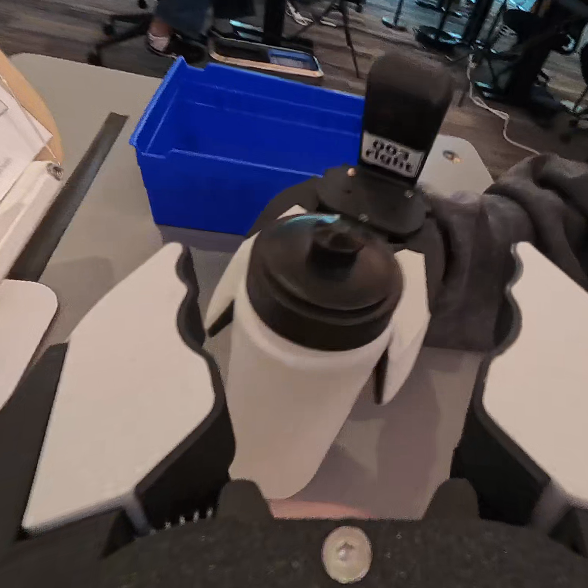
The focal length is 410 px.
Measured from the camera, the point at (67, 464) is 0.070 m away.
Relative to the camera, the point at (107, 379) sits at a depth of 0.083 m.
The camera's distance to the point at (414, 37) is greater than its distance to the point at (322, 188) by 3.138 m.
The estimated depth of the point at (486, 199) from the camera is 0.417 m.
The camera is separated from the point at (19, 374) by 0.337 m.
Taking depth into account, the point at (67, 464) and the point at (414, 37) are 4.214 m apart.
